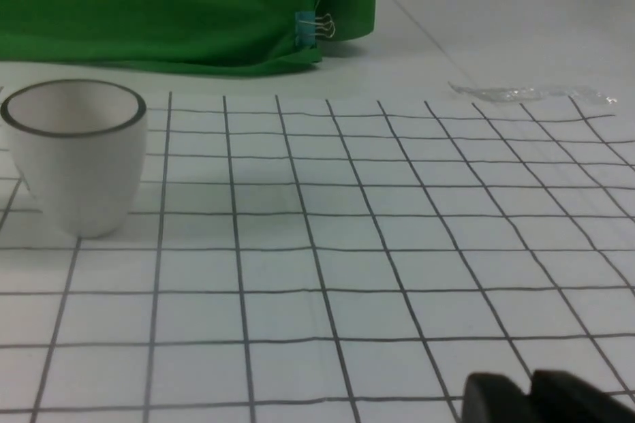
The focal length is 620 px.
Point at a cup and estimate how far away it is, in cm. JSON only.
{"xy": [75, 120], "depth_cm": 37.7}
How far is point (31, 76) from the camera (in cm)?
55.6
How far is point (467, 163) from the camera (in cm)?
49.4
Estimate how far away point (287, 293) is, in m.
0.350
